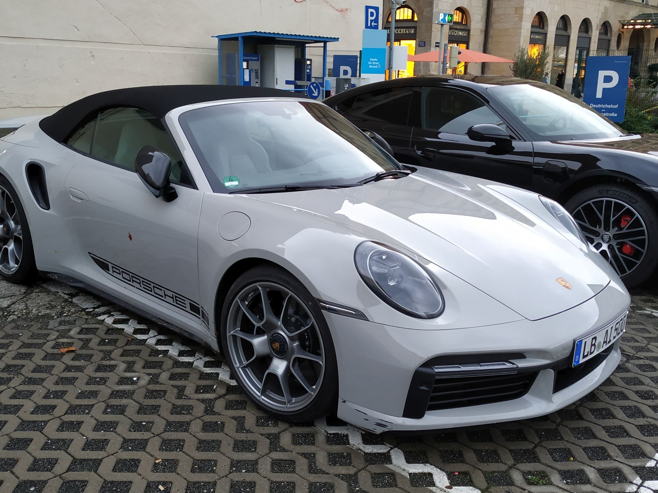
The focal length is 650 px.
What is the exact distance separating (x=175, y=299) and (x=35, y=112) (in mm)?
15683

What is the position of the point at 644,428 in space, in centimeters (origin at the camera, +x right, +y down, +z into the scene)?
(141, 81, 286)

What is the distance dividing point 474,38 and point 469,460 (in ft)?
126

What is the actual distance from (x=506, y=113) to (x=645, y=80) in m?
14.6

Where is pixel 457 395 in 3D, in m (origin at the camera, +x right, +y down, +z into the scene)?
(0.49, 0.57, 2.44)

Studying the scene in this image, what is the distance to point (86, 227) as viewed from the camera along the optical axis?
370 centimetres

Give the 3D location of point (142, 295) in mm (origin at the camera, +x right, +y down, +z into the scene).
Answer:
(-995, 262, 3463)

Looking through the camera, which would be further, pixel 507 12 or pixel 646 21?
pixel 646 21

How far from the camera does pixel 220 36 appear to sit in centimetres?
1844

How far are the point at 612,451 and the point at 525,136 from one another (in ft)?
9.69

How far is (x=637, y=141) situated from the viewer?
5069 mm

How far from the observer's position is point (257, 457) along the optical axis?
8.51ft

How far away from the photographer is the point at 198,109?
3.45m

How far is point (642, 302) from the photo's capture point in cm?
446

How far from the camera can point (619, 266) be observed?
4.62 meters

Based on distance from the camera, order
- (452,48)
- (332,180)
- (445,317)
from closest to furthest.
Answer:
(445,317) < (332,180) < (452,48)

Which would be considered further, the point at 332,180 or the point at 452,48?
the point at 452,48

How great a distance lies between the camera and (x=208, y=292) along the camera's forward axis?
3.04 meters

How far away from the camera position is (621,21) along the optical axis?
45.8 metres

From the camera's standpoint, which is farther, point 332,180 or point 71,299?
point 71,299

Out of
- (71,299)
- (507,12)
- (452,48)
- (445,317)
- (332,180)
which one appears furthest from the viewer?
(507,12)

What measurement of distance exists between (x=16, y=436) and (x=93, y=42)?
17.0 metres

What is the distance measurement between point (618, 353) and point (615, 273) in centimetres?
39
